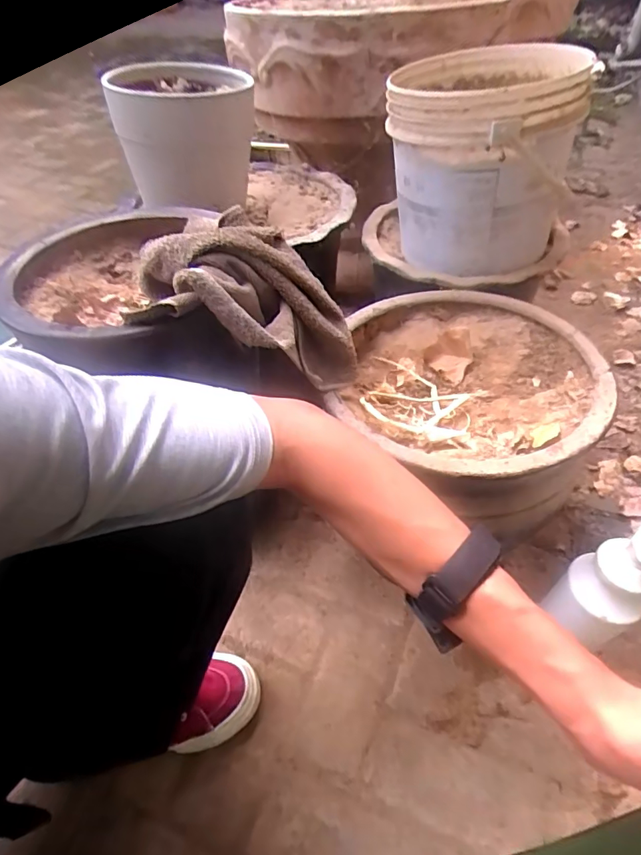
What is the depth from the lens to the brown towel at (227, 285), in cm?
51.3
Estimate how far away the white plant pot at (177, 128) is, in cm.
69.6
